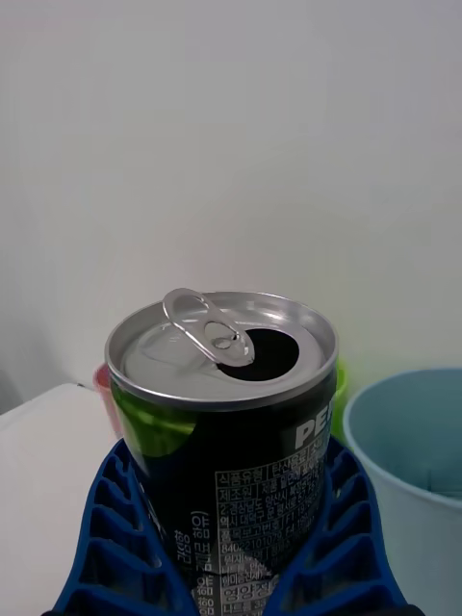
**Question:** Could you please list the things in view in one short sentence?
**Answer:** There is a black drink can held by blue ridged gripper fingers, with a light blue bin, partly hidden pink and green objects, and a pale wall behind.

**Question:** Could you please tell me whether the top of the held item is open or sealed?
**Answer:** It is open

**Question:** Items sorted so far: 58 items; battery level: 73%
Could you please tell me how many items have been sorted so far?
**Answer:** 58 items

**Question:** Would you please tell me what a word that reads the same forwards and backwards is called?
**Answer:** A palindrome

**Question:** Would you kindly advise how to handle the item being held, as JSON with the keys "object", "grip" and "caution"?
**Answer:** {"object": "drink can", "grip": "gentle, around the sides", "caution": "keep it upright in case liquid remains, and avoid crushing the thin metal"}

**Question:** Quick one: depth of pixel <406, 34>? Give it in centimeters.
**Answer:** 34.7 cm

